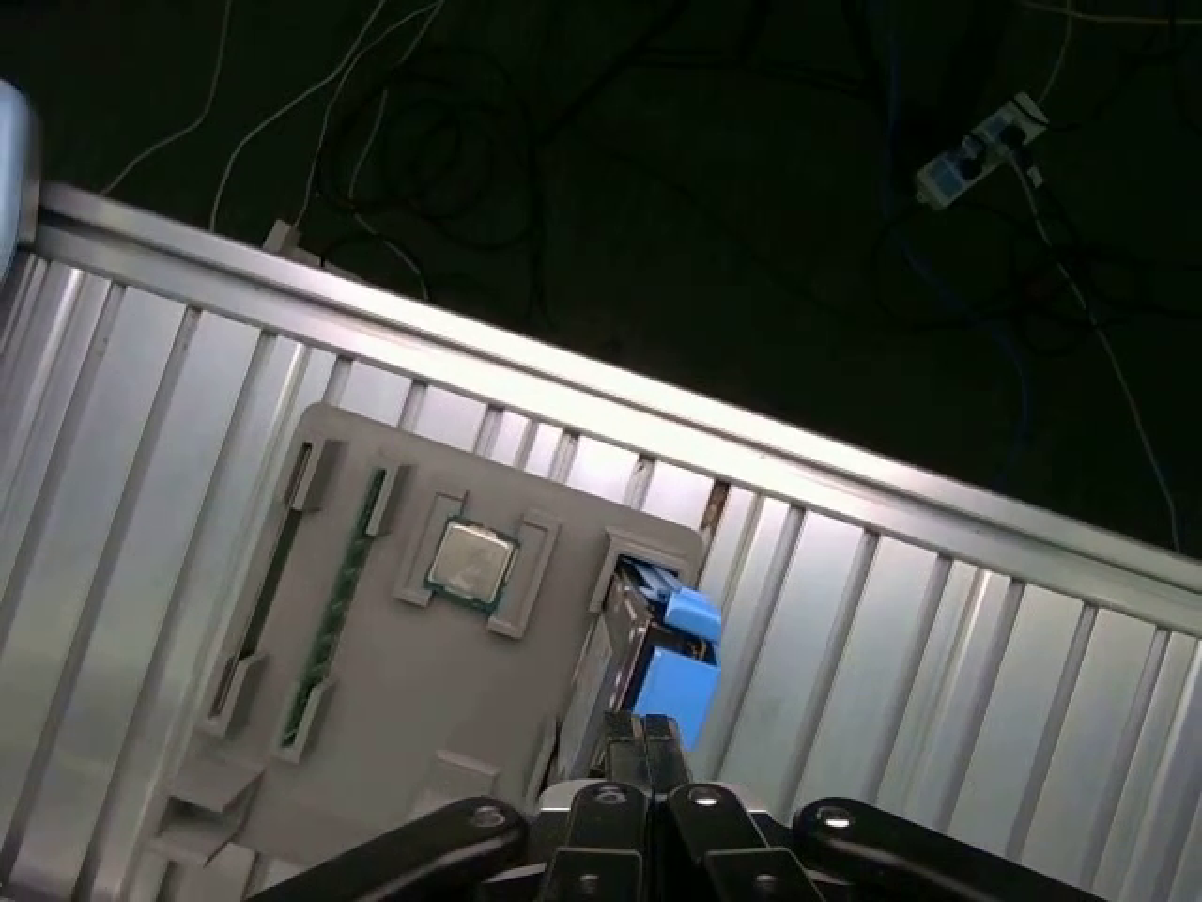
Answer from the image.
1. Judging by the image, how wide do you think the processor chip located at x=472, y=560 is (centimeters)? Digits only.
3.4
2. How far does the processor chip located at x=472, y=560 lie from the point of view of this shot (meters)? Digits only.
0.351
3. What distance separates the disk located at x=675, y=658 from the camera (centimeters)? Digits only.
21.3
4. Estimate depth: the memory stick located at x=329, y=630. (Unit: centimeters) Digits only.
34.7
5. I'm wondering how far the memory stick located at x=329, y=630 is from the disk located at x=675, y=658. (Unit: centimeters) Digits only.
20.1
